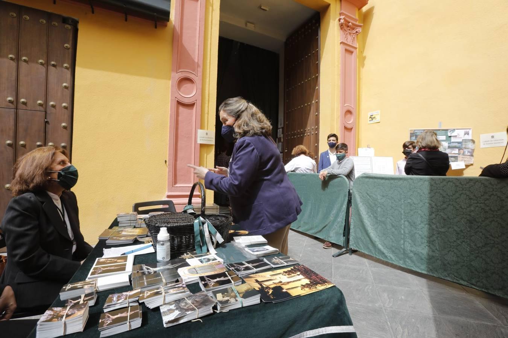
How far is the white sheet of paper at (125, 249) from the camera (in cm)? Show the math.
Opposite edges: (103, 253), (153, 247)
Physical size across the view ≈ 27.7 cm
Size in pixels = √((153 - 103)² + (253 - 247)²) = 50 px
Focal length ≈ 240 px
Distance = focal length × physical size / size in pixels = 240 × 27.7 / 50 = 133.0 cm
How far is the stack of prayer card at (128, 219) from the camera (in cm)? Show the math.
Opposite edges: (117, 220), (137, 218)
Physical size across the view ≈ 16.8 cm
Size in pixels = √((137 - 117)² + (220 - 218)²) = 20 px
Distance = focal length × physical size / size in pixels = 240 × 16.8 / 20 = 201.6 cm
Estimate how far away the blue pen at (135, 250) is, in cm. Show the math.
Opposite edges: (121, 255), (152, 244)
Physical size across the view ≈ 18.5 cm
Size in pixels = √((152 - 121)² + (255 - 244)²) = 33 px
Distance = focal length × physical size / size in pixels = 240 × 18.5 / 33 = 134.5 cm
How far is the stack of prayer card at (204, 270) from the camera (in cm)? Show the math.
Opposite edges: (180, 276), (225, 267)
Physical size across the view ≈ 20.3 cm
Size in pixels = √((225 - 180)² + (276 - 267)²) = 46 px
Distance = focal length × physical size / size in pixels = 240 × 20.3 / 46 = 105.9 cm
